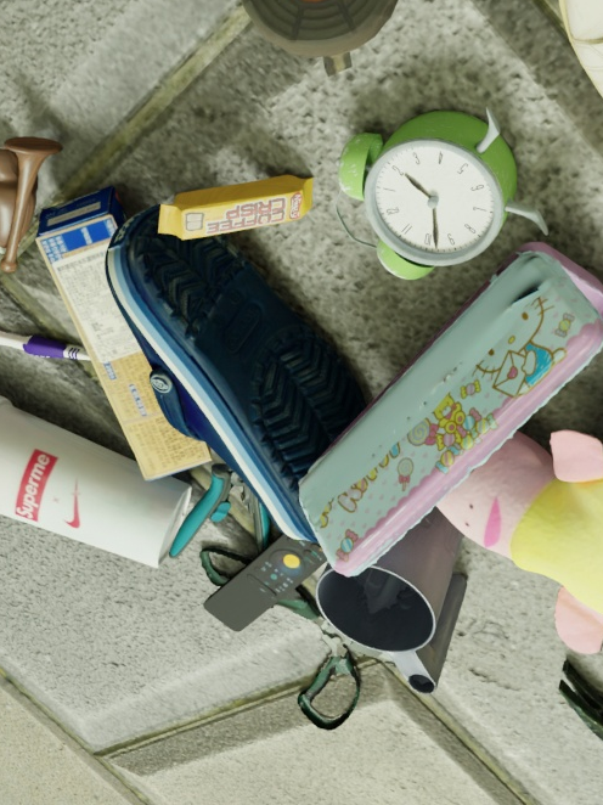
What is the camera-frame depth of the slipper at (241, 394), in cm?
74.6
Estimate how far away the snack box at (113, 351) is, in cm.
78.2
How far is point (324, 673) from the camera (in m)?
0.948
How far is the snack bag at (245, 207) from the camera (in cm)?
67.9
